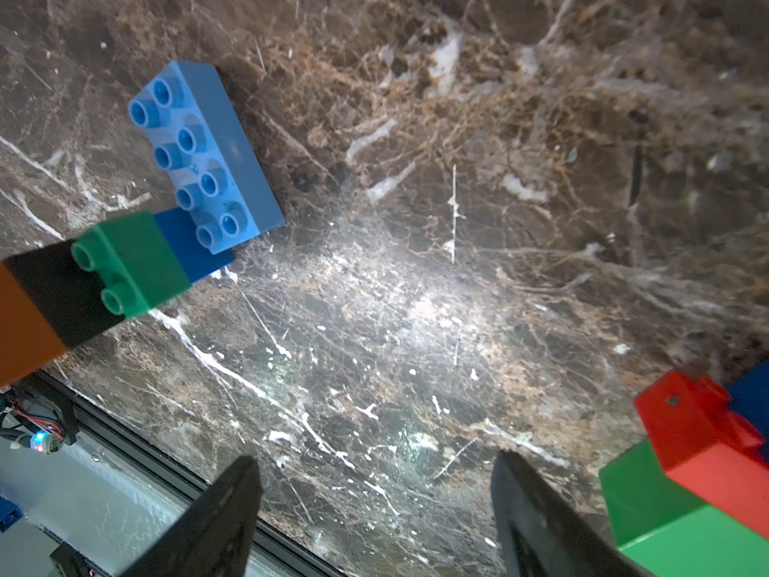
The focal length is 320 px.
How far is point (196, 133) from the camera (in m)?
0.12
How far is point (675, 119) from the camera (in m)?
0.09
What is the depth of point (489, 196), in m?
0.12
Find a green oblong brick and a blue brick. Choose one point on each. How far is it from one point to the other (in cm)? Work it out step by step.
Green oblong brick: pixel (121, 249), depth ~ 11.3 cm
Blue brick: pixel (182, 109), depth ~ 12.5 cm
Gap across the image ~ 5.4 cm
Depth gap = 12.5 - 11.3 = 1.2 cm
Total distance = sqrt(gap across the image**2 + depth gap**2) = sqrt(5.4**2 + 1.2**2) = 5.5 cm
